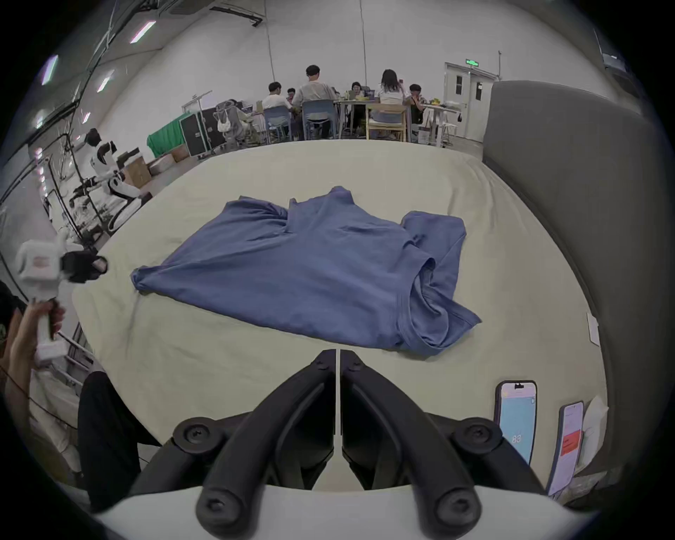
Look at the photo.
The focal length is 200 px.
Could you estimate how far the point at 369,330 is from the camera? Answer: Looks like 10.2 inches.
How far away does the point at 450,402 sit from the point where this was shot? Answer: Maybe 7.4 inches.
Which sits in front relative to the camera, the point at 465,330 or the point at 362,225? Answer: The point at 465,330 is in front.
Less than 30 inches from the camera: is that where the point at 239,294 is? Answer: yes
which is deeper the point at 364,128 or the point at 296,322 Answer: Looks like the point at 364,128.
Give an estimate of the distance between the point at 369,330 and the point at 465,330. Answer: My estimate is 5.3 inches.
